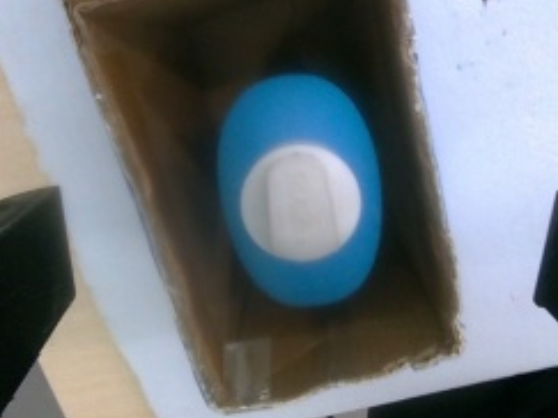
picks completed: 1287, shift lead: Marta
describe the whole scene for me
The camera looks down past two black gripper fingers at an open brown cardboard compartment with a pale surface around it. A blue, rounded item with a round white top is standing inside. A bit of light wood-coloured surface shows at the left edge.
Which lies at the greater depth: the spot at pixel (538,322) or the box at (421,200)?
The spot at pixel (538,322).
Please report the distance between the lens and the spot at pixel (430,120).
12.4 inches.
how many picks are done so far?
1287 picks
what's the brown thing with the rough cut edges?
an open cardboard box
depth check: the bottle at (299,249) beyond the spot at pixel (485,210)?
No.
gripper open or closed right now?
open
